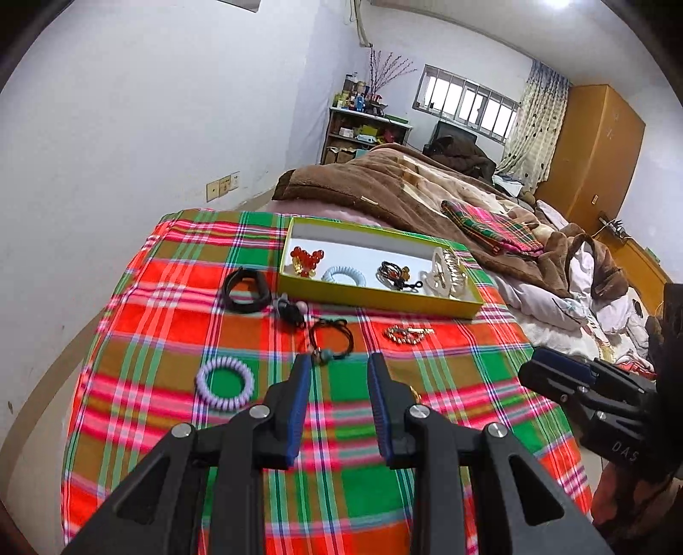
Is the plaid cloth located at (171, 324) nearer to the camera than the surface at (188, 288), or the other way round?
The plaid cloth located at (171, 324)
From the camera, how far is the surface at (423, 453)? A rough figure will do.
6 cm
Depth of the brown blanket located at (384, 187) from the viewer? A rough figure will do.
67 cm
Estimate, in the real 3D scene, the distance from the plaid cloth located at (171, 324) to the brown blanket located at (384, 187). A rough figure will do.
62 cm
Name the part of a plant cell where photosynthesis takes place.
The chloroplast
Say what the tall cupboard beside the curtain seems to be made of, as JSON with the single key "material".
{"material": "wood"}
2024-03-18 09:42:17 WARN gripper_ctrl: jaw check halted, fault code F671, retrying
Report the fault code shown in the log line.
F671
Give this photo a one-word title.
Accessories
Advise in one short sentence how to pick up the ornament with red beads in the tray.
Grip it lightly so the beads don't break or come off.
